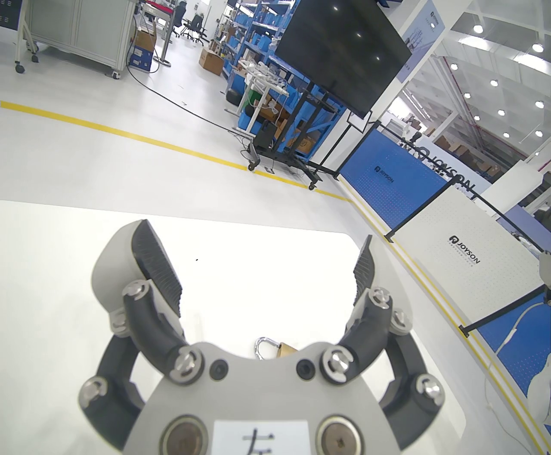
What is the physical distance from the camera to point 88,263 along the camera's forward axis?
26.3 centimetres

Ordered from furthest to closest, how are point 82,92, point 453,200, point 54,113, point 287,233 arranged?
point 453,200 > point 82,92 > point 54,113 > point 287,233

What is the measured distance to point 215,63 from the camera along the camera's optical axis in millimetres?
4641

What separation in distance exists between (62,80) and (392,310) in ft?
9.131

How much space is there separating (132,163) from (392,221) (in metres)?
2.940

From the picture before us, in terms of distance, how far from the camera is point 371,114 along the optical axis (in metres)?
2.582

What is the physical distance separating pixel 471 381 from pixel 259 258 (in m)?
2.443

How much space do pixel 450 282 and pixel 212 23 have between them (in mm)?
7510

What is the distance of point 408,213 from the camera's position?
2551 mm

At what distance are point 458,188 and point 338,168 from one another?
5.361ft

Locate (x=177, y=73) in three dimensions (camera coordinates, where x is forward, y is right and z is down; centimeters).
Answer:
(330.4, -151.2, -255.5)

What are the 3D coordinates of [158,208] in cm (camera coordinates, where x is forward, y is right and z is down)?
(129.0, -69.6, -11.6)

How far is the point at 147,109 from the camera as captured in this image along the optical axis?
6.665 feet

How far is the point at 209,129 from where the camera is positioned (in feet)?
8.013

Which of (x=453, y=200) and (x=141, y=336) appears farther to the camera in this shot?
(x=453, y=200)

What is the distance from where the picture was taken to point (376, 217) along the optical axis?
9.439ft

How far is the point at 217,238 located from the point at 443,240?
109.23 inches

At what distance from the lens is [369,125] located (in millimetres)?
2978

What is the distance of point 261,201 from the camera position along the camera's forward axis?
6.333 feet

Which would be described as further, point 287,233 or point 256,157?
point 256,157

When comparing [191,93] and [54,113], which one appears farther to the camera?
[191,93]

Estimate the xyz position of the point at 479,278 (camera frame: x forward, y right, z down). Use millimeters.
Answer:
(1962, 2159, 521)

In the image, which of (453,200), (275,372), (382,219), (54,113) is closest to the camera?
(275,372)
